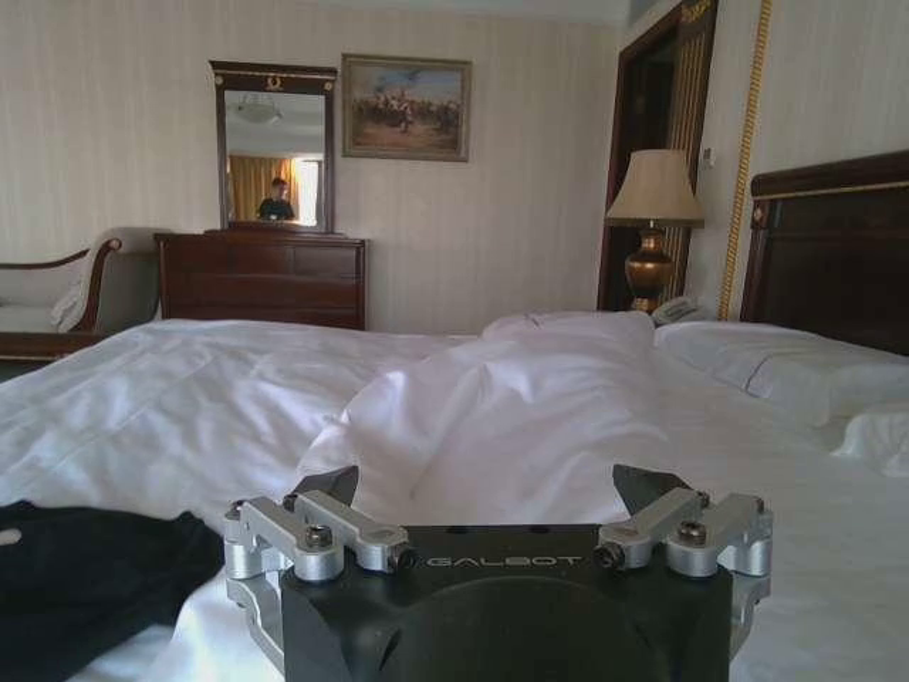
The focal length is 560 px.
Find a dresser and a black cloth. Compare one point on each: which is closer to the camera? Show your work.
Dresser: at (279, 276), depth ≈ 318.2 cm
Black cloth: at (90, 576), depth ≈ 45.5 cm
Compare the depths: 45.5 < 318.2
Closer: black cloth
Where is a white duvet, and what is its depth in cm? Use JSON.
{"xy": [503, 426], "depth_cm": 60.4}
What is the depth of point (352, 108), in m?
3.45
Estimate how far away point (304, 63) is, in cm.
339.0
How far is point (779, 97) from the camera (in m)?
2.00
